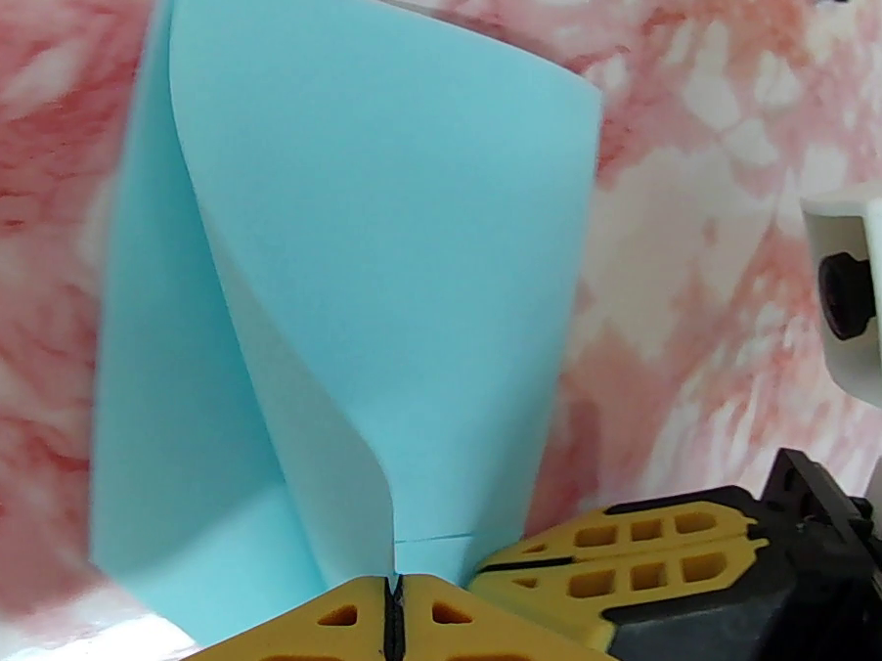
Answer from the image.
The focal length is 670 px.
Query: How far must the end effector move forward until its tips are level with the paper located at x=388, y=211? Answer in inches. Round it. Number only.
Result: 2
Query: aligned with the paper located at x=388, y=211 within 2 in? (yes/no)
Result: Yes.
